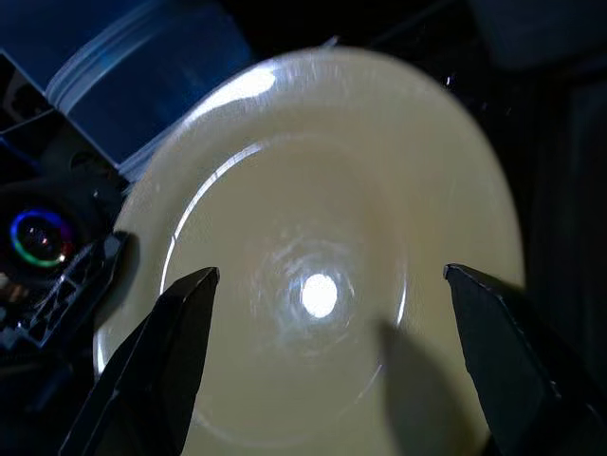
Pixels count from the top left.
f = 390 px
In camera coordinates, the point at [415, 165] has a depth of 14.1 centimetres.
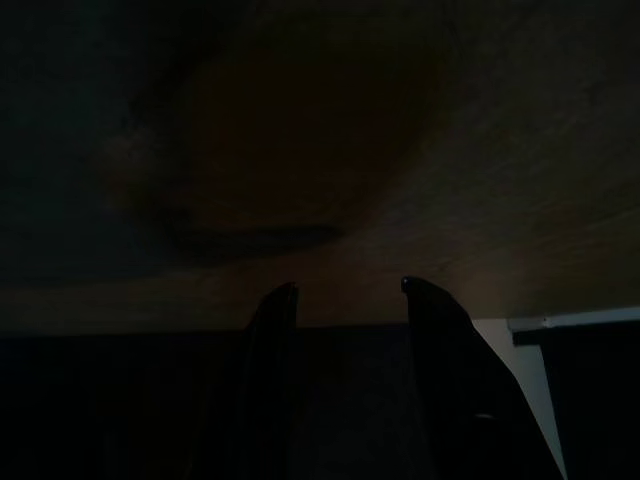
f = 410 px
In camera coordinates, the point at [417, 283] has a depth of 10.4 centimetres.
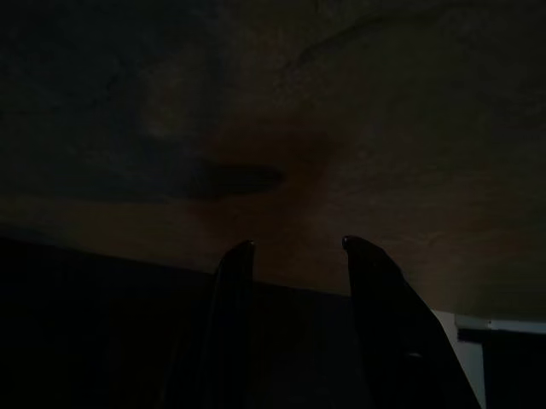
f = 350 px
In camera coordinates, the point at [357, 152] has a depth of 10.7 centimetres.
